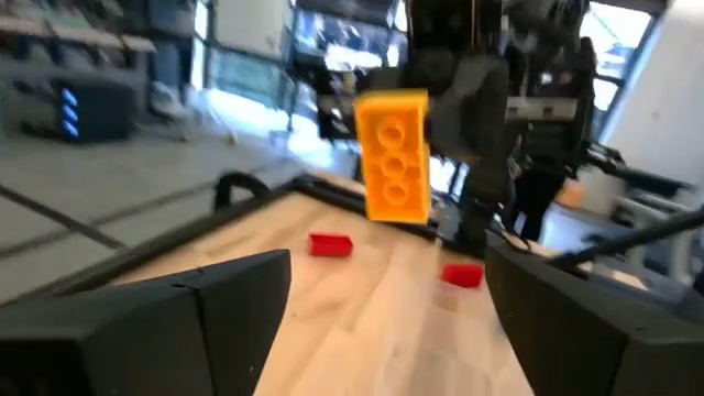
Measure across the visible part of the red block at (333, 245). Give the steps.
True span ≈ 6.6 cm
Edges: (308, 244), (352, 246)
Span in pixels = √((352 − 308)² + (246 − 244)²) = 44 px
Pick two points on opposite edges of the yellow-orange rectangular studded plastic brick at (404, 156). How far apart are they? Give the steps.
True span ≈ 3.4 cm
Edges: (362, 158), (429, 156)
Span in pixels = √((429 − 362)² + (158 − 156)²) = 67 px
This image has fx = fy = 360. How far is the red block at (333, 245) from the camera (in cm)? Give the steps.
Distance = focal length × true span ÷ span in pixels = 360 × 6.6 ÷ 44 = 54.0 cm
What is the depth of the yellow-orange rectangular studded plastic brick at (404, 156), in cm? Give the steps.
Distance = focal length × true span ÷ span in pixels = 360 × 3.4 ÷ 67 = 18.3 cm
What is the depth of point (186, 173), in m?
2.853
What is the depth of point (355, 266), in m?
0.532
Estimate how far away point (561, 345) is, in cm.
7.3
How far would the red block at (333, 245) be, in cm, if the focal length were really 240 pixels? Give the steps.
Distance = focal length × true span ÷ span in pixels = 240 × 6.6 ÷ 44 = 36.0 cm
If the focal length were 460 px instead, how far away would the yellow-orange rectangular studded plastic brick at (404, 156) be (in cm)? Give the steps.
Distance = focal length × true span ÷ span in pixels = 460 × 3.4 ÷ 67 = 23.3 cm
